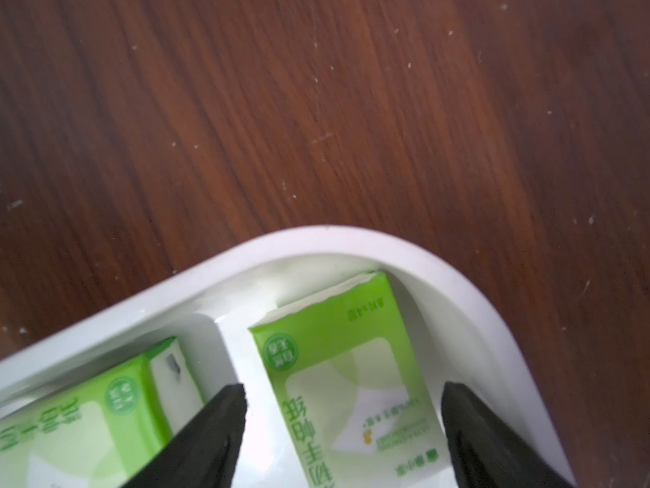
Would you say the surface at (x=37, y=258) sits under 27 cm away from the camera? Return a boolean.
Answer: True
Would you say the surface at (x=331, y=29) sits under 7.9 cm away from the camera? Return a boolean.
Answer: False
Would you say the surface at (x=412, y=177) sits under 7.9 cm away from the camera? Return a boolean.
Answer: False
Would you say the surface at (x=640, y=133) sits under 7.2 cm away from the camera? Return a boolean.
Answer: False
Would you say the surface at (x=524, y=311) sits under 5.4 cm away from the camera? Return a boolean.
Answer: False
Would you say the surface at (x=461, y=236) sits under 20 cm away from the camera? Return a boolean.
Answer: True
